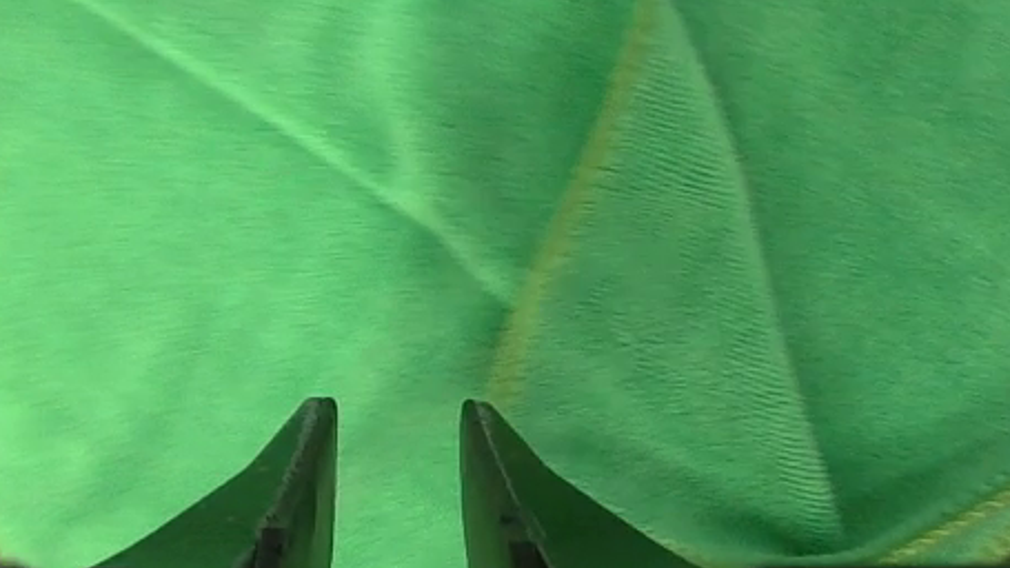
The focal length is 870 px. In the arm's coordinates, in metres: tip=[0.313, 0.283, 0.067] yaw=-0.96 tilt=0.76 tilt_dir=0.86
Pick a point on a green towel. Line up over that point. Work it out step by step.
Green towel: at (651, 109)
Spot straight below the gripper: (447, 367)
Gap right in the image ≈ 0.042 m
Gap up in the image ≈ 0.055 m
Image right, in the arm's axes = (cos(yaw), sin(yaw)) = (cos(-0.96), sin(-0.96)) = (0.574, -0.819)
Image up, in the arm's axes = (-sin(yaw), cos(yaw)) = (0.819, 0.574)
Move = gap right * image right + gap up * image up = 0.042 * (0.574, -0.819) + 0.055 * (0.819, 0.574) = (0.069, -0.003) m
Target = tip + move = (0.313, 0.283) + (0.069, -0.003) = (0.382, 0.280) m
Distance to move = sqrt(0.069^2 + (-0.003)^2) = 0.069 m
Lined up already (within 0.02 m)? 0.069 >= 0.02, so no
